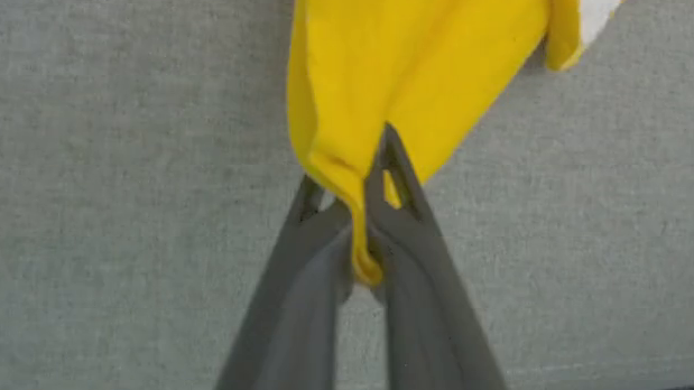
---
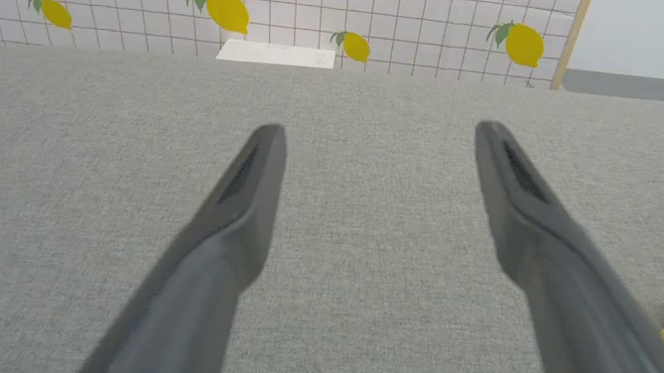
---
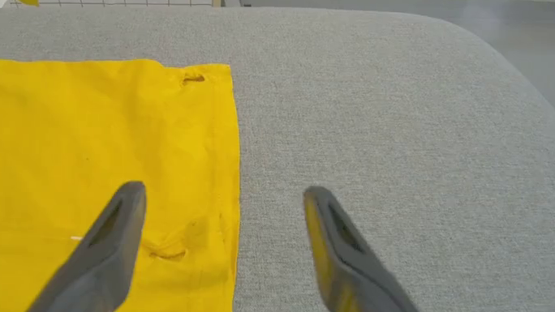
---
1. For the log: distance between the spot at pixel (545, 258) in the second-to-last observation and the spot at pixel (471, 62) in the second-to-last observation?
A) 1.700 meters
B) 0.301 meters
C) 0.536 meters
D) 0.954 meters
D)
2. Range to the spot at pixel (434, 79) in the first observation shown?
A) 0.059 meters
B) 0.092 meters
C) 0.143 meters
C)
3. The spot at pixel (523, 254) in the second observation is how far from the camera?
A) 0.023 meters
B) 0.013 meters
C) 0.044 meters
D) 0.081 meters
D)
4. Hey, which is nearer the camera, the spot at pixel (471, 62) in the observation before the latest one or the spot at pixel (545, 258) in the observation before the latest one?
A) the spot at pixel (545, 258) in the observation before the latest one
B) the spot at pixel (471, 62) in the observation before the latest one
A)
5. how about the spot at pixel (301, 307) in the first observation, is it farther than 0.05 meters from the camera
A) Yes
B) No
A)
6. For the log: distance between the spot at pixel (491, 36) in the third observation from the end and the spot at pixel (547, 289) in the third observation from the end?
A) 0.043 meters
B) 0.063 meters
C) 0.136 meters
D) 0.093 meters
D)
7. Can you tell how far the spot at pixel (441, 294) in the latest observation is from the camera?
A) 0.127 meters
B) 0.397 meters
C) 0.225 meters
C)
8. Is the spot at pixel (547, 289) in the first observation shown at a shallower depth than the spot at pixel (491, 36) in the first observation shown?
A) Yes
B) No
B)
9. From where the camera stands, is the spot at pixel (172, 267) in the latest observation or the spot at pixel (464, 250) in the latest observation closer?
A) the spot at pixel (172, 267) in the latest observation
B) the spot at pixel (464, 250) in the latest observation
A)
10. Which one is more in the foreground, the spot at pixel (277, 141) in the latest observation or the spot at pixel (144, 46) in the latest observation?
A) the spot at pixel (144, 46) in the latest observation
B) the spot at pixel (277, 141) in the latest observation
B)
